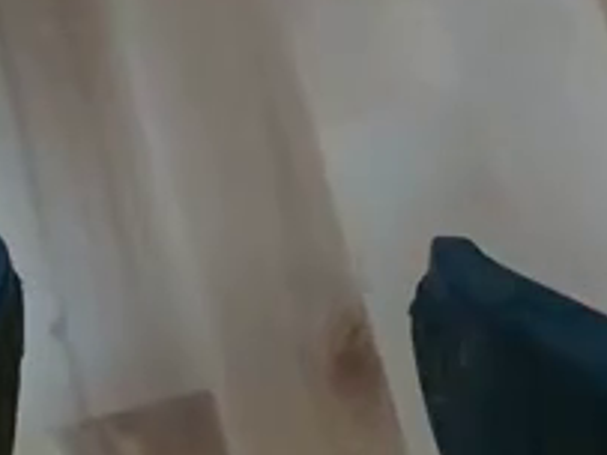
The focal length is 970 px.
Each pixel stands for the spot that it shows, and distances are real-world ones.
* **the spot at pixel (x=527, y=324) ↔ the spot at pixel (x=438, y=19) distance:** 8 inches
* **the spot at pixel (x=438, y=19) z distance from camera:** 11 inches
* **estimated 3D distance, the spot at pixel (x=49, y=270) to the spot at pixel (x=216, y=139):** 2 inches
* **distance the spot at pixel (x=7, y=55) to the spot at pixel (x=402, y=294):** 5 inches
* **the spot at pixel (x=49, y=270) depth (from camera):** 10 inches
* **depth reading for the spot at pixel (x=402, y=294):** 10 inches
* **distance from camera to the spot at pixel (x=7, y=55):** 10 inches
